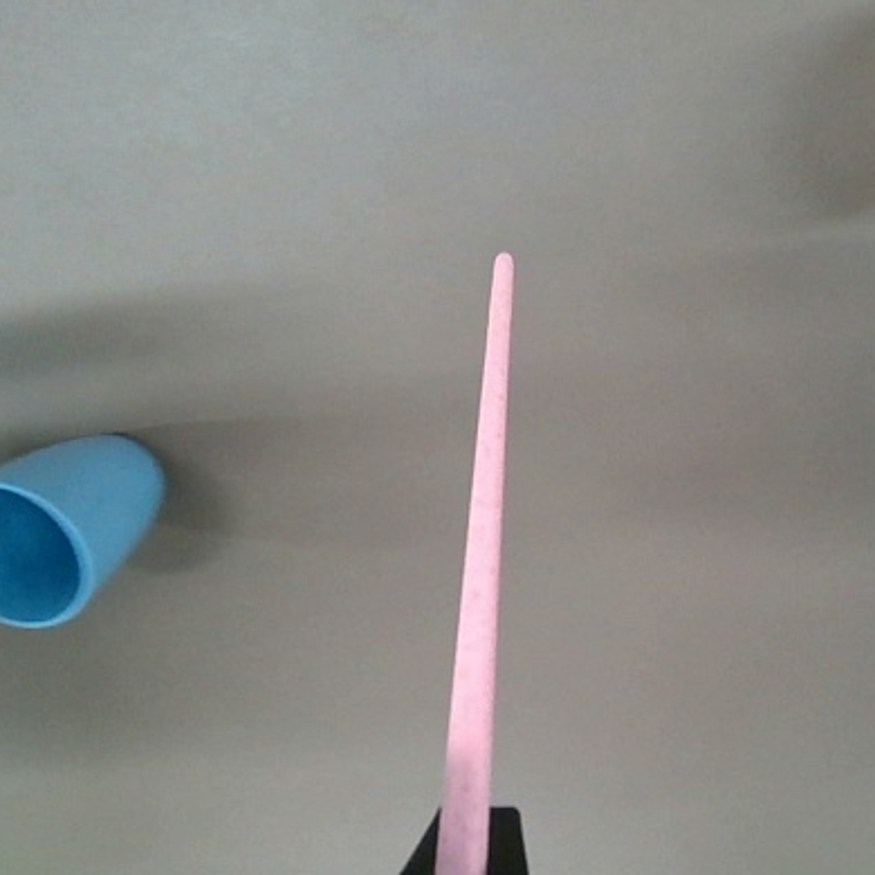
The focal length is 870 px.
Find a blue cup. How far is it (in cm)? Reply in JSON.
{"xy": [25, 539], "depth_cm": 46.5}
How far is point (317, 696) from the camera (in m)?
0.560
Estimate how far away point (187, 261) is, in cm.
44.4
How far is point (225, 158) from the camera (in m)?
0.421
